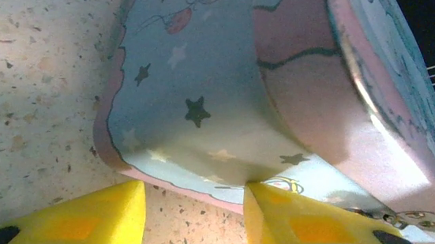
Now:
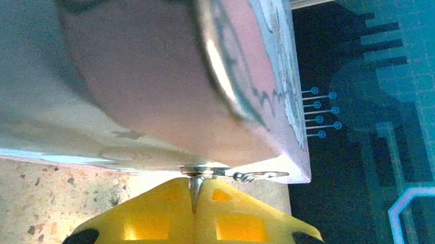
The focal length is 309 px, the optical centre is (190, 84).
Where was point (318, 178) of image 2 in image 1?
out of view
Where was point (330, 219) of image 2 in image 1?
out of view
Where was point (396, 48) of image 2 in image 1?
out of view
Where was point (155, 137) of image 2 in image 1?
moved
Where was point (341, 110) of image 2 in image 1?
out of view
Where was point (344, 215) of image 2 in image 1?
out of view
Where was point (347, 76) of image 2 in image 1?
out of view
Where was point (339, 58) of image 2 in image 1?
out of view
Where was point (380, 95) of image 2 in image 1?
out of view
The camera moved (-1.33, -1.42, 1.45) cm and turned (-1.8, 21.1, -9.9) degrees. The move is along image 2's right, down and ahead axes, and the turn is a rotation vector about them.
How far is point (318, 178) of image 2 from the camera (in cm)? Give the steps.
In image 1: out of view, so can't triangulate
Depth ~ 73.5 cm
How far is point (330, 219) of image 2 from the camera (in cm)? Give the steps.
In image 1: out of view, so can't triangulate
Depth ~ 70.5 cm
